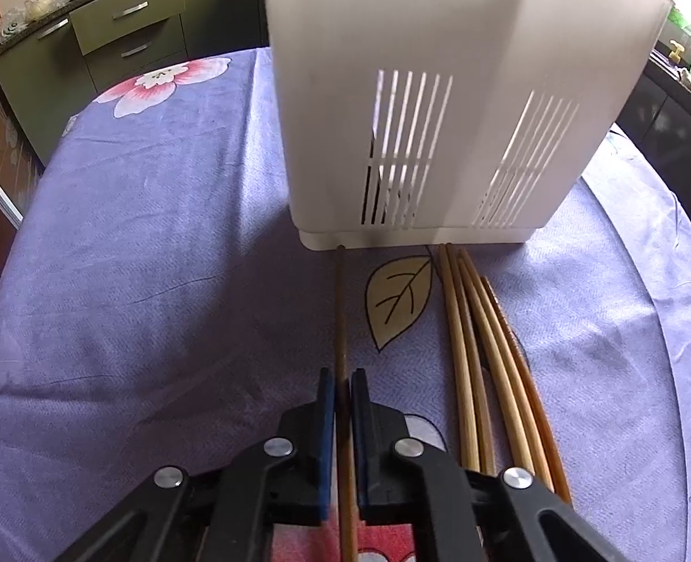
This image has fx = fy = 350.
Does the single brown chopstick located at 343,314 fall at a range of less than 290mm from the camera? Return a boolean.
true

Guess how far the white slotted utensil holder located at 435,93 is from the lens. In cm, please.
The white slotted utensil holder located at 435,93 sits about 9.5cm away.

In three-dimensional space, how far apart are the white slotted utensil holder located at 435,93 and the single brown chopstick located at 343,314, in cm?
About 9.6cm apart.

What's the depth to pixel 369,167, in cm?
Maybe 12.3cm.

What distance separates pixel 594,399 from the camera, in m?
I'd estimate 0.133m.

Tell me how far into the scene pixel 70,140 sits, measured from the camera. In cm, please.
Depth: 23.1cm.

